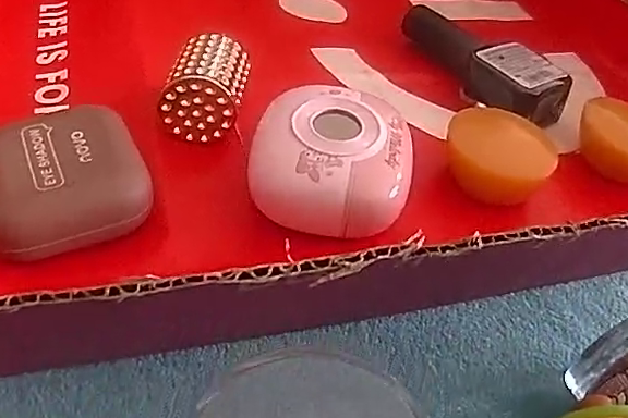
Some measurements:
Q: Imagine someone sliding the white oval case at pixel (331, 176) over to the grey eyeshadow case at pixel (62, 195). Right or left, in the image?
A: left
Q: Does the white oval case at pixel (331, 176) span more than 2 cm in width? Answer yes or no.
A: Yes.
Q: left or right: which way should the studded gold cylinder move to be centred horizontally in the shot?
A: right
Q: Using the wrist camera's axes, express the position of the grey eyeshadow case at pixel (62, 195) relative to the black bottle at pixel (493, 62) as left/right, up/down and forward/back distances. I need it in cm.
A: left by 13.4, then down by 5.9, then back by 6.9
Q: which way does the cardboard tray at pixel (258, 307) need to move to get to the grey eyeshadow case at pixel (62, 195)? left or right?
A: left
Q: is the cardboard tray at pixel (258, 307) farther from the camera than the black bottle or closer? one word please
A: closer
